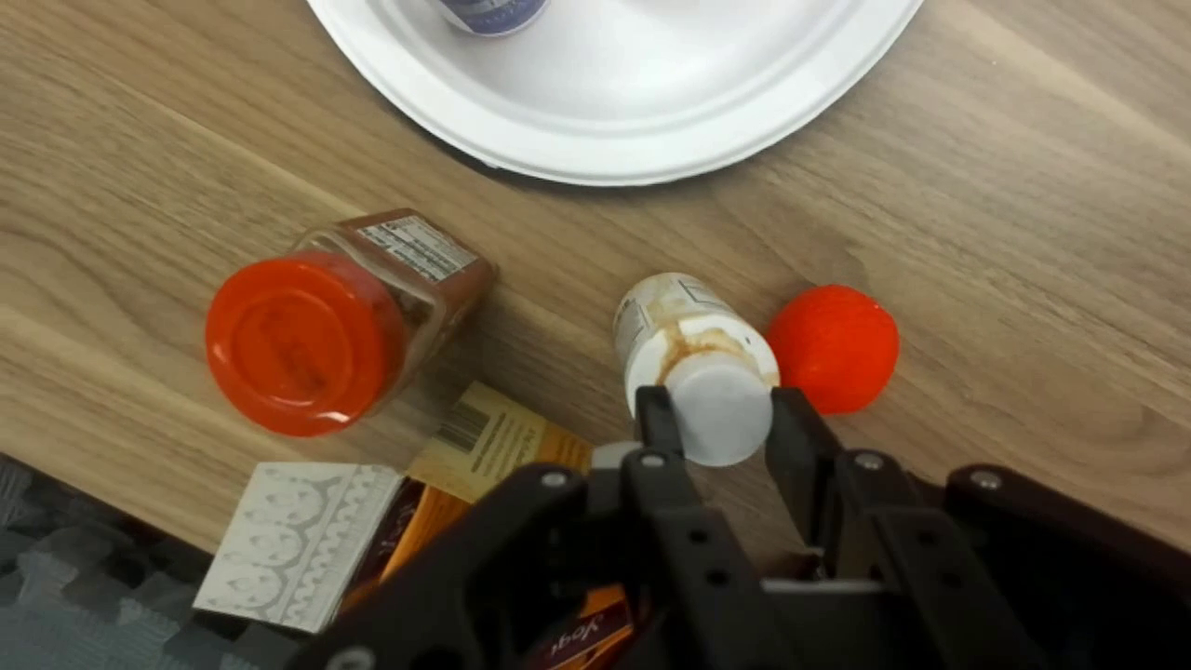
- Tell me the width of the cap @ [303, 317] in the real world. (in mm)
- 45 mm
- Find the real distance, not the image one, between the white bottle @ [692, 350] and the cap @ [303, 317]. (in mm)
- 94 mm
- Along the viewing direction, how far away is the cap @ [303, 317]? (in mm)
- 155 mm
